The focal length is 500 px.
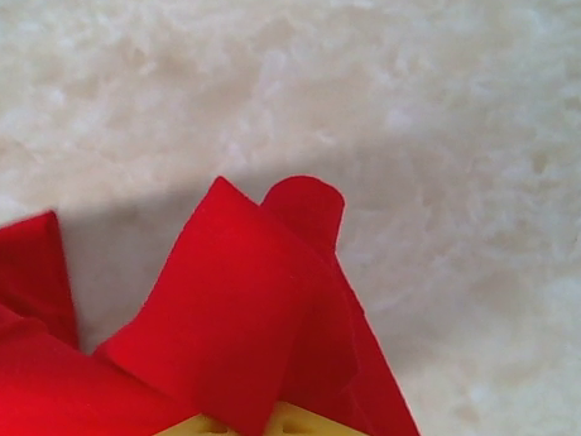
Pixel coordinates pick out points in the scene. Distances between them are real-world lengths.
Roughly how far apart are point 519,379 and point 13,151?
0.389m

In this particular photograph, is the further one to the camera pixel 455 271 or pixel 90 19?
pixel 90 19

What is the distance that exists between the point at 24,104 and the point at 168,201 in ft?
0.558

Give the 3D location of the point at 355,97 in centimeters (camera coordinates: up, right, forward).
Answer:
(8.4, 4.5, 35.7)

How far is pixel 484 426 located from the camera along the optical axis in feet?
0.868

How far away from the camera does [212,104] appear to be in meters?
0.373

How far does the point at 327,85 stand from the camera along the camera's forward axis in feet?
1.197

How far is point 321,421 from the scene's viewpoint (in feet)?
0.261

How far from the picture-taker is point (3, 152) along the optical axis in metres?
0.384

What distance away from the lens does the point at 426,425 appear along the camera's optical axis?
0.268 m

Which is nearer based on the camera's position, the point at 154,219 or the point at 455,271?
the point at 455,271

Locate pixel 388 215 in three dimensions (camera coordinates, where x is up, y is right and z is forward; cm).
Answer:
(0.1, 6.1, 31.9)

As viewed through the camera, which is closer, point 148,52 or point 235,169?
point 235,169

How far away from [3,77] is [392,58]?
1.072 ft

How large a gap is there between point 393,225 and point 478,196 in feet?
0.178

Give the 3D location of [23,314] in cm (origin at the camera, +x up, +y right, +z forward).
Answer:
(-6.3, -17.4, 30.8)

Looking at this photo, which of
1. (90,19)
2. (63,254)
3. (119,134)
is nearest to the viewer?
(63,254)

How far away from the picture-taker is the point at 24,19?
44.1 cm

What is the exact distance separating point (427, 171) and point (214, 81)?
0.566 ft

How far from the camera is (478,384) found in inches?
10.75

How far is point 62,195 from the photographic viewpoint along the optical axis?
1.181ft

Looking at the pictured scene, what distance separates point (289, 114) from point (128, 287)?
0.165 meters

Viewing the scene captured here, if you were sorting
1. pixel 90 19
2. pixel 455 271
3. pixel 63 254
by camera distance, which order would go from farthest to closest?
1. pixel 90 19
2. pixel 63 254
3. pixel 455 271
